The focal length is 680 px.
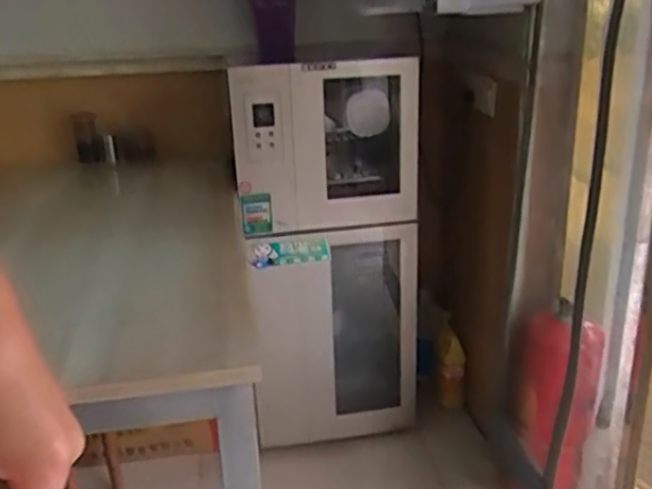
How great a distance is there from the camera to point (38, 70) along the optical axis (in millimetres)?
1761

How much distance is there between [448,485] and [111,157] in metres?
1.157

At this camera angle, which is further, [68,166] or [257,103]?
[68,166]

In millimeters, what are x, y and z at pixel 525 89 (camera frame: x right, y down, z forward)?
(383, -298, 1310)

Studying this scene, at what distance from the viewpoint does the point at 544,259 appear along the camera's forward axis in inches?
53.51

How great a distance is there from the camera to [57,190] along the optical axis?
1.694 meters

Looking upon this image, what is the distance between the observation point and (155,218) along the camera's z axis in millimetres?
1712

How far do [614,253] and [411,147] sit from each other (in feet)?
1.549

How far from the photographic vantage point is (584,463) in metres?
1.384

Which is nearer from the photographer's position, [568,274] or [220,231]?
[568,274]

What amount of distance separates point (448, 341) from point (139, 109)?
3.277 ft

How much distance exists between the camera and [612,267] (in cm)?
131.6

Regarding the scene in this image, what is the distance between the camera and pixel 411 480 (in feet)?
5.349

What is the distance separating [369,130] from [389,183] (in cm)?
12.6

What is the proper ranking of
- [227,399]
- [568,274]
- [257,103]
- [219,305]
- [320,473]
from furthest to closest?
1. [320,473]
2. [257,103]
3. [568,274]
4. [219,305]
5. [227,399]

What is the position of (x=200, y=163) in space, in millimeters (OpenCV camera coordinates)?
(-312, -201, 1703)

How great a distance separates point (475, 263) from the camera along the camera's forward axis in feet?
5.299

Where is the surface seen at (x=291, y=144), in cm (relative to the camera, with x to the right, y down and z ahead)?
(-7.5, -21.6, 148.0)

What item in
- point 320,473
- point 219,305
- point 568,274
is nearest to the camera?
point 219,305

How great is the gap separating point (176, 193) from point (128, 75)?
33.1 centimetres

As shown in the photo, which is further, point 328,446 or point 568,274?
point 328,446

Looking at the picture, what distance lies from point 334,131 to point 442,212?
38.3 cm

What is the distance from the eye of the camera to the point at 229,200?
1652mm
